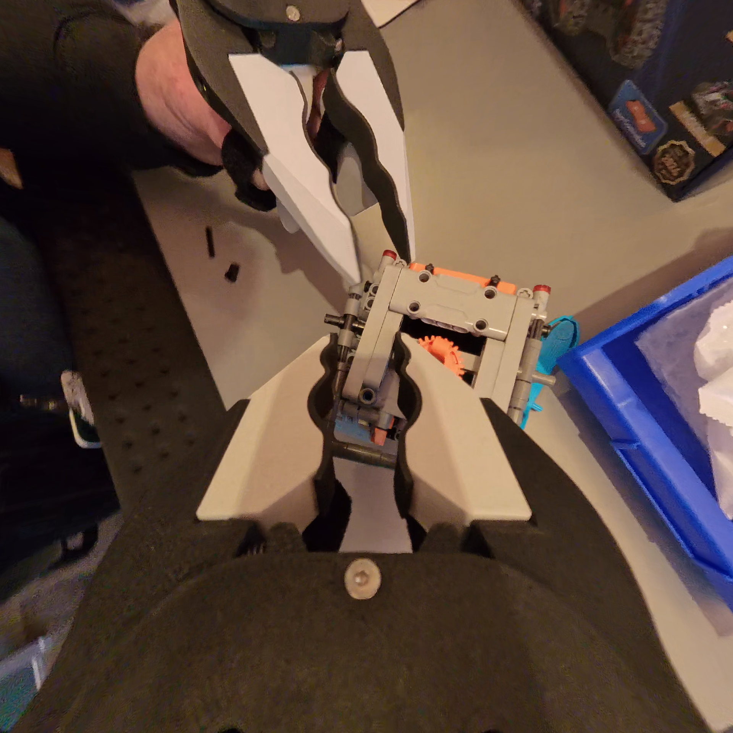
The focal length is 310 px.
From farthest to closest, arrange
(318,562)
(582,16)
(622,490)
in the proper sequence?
(582,16)
(622,490)
(318,562)

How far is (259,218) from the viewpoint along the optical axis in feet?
0.958

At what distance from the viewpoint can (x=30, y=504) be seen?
0.237 meters

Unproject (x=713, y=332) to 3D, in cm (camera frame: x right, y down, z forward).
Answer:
(16.4, -1.6, 14.5)

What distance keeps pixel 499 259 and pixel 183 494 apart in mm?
270

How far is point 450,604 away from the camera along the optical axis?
4.7 cm

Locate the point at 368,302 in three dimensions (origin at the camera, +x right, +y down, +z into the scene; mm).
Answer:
(1, -32, 154)

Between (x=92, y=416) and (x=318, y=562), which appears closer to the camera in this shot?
(x=318, y=562)

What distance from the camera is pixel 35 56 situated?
191 mm

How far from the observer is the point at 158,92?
0.182 meters

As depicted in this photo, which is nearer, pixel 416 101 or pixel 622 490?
pixel 622 490

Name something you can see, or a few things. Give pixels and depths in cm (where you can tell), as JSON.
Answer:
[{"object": "orange gear", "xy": [440, 353]}, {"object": "brick model", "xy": [452, 301], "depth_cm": 14.5}]

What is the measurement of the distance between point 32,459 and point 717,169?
1.755ft

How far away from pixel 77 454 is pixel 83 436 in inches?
1.15

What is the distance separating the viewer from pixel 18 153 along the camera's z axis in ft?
1.027

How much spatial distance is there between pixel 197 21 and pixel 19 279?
251mm

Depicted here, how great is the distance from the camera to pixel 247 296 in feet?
0.917

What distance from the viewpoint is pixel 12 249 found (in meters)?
0.247
